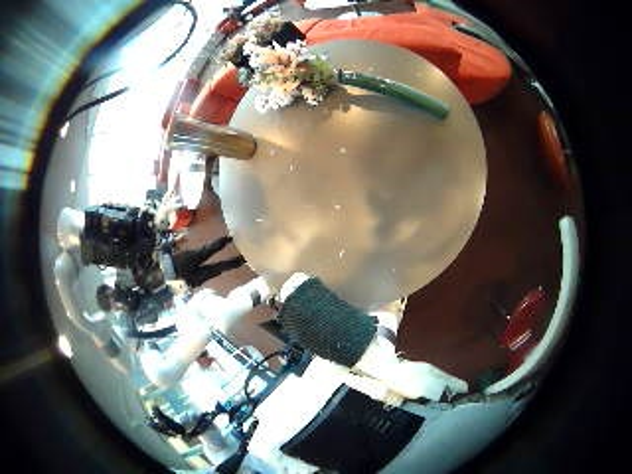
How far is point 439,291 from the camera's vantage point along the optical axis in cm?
85.5

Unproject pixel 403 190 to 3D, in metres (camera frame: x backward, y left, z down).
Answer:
(-0.280, -0.197, -0.091)

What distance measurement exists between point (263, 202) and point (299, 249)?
19.8 centimetres

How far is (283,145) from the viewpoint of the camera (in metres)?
0.400

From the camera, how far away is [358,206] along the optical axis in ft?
1.103

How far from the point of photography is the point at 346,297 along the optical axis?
0.395 m

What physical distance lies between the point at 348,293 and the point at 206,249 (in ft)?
5.143

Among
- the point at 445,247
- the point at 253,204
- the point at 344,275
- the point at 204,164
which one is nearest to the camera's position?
the point at 445,247

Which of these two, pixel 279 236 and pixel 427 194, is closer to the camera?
pixel 427 194

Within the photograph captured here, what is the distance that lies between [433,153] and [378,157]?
12.4 cm

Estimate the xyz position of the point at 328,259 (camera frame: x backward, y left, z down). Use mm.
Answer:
(-401, -48, 72)

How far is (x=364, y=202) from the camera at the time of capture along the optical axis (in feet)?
1.074

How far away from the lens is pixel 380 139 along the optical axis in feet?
0.915

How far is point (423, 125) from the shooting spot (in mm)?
223

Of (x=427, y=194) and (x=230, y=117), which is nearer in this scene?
(x=427, y=194)

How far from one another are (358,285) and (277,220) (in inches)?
12.04

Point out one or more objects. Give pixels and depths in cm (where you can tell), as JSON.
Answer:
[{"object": "bouquet", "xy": [297, 76]}, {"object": "round table", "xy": [366, 198], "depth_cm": 32.3}, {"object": "vase", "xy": [210, 139], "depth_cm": 31.9}]

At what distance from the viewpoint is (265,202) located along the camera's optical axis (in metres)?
0.473
